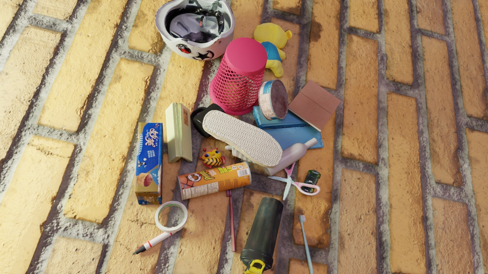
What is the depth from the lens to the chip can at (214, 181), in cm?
106.7
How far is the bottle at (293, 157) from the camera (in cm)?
114.5
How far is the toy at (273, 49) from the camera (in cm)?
130.4
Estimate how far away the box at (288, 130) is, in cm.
120.0
